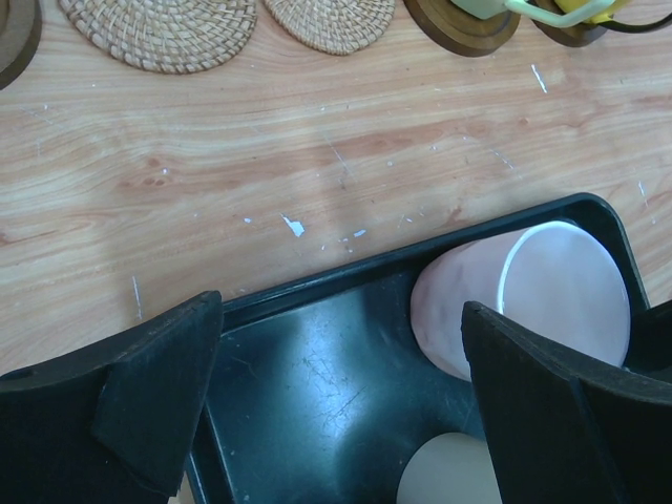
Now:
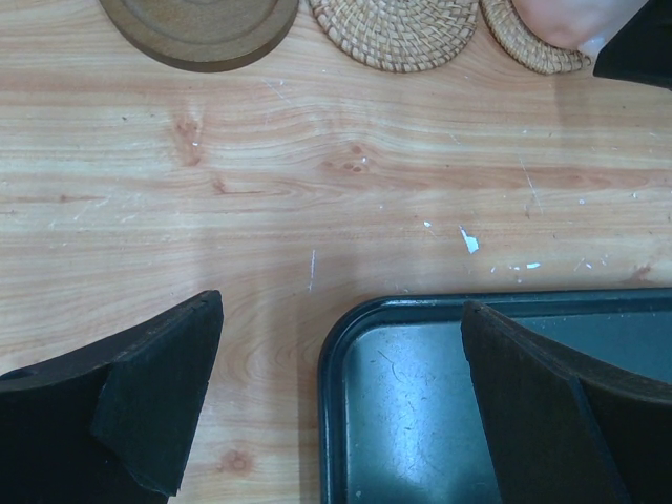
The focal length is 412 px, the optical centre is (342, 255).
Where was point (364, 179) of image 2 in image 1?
[170, 190]
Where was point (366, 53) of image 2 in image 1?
[141, 57]
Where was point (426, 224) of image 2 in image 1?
[247, 220]
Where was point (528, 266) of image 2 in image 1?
[355, 234]
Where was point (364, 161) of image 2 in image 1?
[165, 172]
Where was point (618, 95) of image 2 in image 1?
[400, 59]
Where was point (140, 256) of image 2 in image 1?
out of view
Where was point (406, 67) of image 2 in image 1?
[190, 67]
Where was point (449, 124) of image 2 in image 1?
[247, 116]
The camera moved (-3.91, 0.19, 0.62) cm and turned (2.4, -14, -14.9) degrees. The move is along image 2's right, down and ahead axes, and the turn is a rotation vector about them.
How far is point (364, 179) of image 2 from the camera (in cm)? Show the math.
In image 1: (170, 190)
Lens distortion: small
Corrected for the turn = (170, 190) rotated by (-2.4, 14, 14.9) degrees = (297, 184)
Shift in x = 297 - 364 = -67 px
Pixels from centre = 297 - 342 = -45 px
Depth = (focal length * move right - pixels from centre * move ahead) / shift = (412 * (-3.91) - (-45) * 0.62) / (-67) = (-1610.92 - (-27.9)) / (-67) = -1583.02 / (-67) = 23.6 cm
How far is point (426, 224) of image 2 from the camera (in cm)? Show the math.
In image 1: (247, 220)
Lens distortion: small
Corrected for the turn = (247, 220) rotated by (-2.4, 14, 14.9) degrees = (358, 228)
Shift in x = 358 - 426 = -68 px
Pixels from centre = 358 - 342 = 16 px
Depth = (focal length * move right - pixels from centre * move ahead) / shift = (412 * (-3.91) - 16 * 0.62) / (-68) = (-1610.92 - 9.92) / (-68) = -1620.84 / (-68) = 23.8 cm
